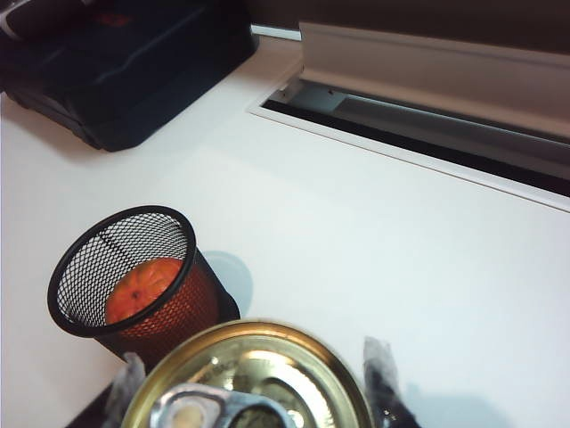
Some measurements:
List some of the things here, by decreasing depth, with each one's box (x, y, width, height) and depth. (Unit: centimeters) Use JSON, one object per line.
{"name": "black tool case", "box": [0, 0, 256, 152], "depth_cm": 44.9}
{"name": "red tomato", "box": [105, 258, 78, 66], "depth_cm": 25.9}
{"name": "black mesh pen holder", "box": [47, 206, 193, 161], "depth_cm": 25.8}

